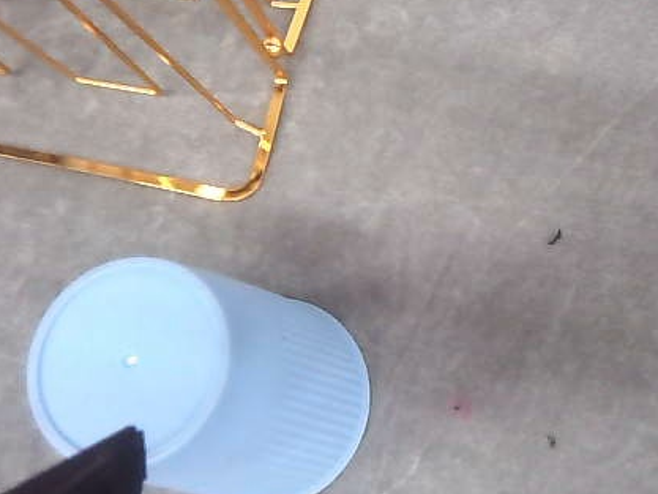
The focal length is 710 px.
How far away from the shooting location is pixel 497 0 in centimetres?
31.7

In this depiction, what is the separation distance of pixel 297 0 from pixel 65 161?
5.14 inches

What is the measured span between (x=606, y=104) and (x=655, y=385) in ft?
0.384

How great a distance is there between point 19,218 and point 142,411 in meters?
0.193

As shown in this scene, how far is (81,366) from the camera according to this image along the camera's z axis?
196mm

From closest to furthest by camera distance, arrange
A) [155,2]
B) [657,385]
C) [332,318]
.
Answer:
[657,385]
[332,318]
[155,2]

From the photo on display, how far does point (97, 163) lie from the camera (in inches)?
13.52

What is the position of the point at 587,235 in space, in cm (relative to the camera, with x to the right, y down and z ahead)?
(10.3, -0.5, 27.6)

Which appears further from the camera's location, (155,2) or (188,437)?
(155,2)

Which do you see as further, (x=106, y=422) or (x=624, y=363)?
(x=624, y=363)

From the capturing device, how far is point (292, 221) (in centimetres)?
31.2

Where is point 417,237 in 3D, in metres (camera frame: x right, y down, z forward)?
(0.037, -0.004, 0.294)

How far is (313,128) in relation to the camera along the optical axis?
322 millimetres

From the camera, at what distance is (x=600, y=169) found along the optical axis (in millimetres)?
282

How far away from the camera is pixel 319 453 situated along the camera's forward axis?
0.821 ft

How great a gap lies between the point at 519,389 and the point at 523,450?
0.023m

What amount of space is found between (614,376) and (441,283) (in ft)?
0.250

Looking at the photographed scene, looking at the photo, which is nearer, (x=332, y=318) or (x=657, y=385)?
(x=657, y=385)

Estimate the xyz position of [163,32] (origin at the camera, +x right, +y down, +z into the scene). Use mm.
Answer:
(-78, -102, 357)

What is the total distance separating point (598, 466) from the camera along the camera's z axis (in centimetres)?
25.0

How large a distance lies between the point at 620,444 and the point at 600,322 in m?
0.046

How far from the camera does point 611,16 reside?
0.301 meters

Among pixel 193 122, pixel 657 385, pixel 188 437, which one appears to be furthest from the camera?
pixel 193 122
